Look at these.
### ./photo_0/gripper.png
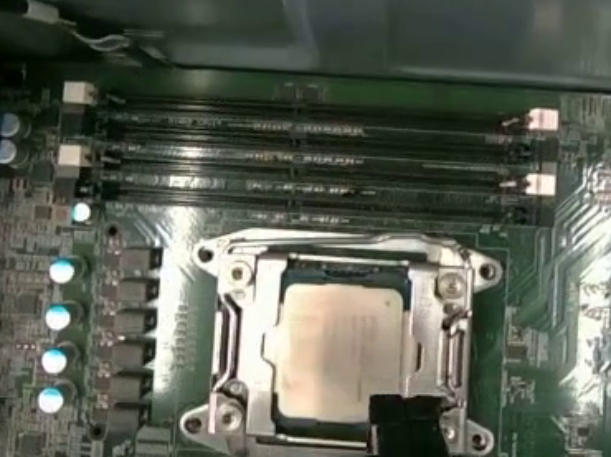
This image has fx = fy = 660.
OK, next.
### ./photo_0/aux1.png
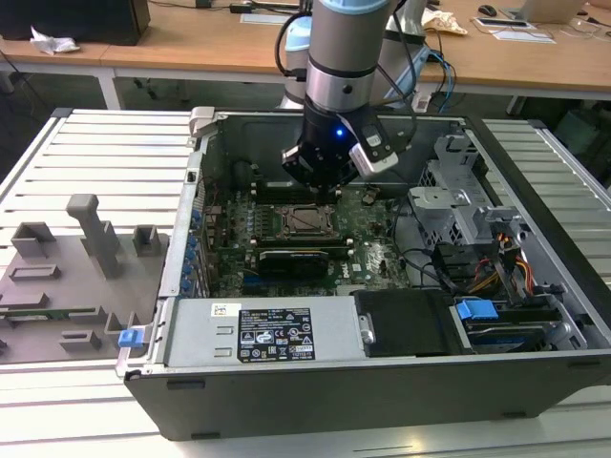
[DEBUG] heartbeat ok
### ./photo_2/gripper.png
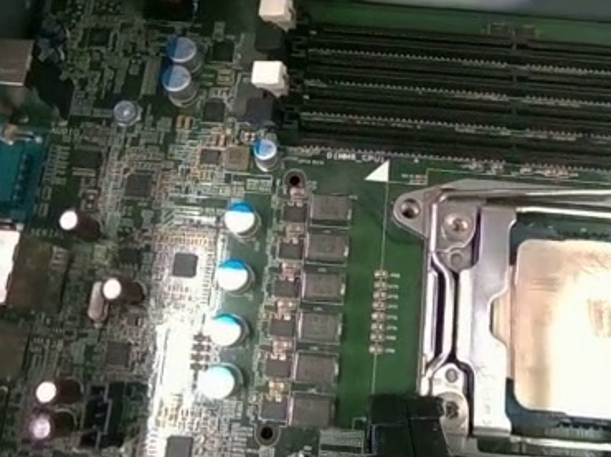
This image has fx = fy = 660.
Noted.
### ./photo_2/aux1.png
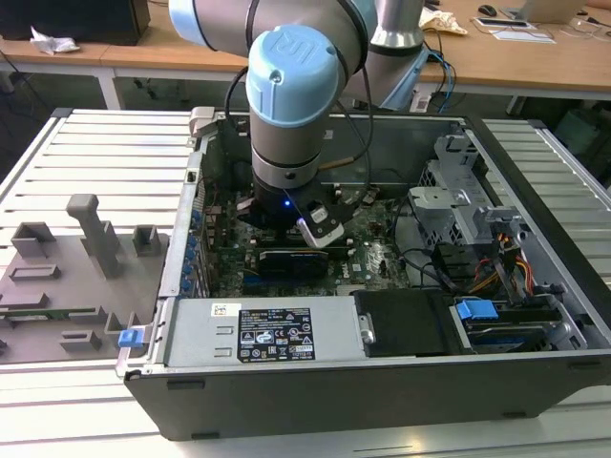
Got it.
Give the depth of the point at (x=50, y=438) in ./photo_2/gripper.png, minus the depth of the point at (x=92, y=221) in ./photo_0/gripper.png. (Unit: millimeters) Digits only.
-64
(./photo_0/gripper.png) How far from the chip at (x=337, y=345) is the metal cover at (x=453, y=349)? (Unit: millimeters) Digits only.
37
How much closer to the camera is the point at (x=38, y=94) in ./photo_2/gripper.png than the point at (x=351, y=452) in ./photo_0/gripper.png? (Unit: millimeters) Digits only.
41
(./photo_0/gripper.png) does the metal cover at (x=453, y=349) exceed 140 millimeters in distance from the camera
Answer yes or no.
yes
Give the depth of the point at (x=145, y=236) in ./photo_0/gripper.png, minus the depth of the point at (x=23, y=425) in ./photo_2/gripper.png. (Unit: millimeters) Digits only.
52
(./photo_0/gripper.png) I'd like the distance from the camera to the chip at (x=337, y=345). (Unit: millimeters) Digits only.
212
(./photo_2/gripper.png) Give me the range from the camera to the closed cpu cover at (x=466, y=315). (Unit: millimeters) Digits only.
166
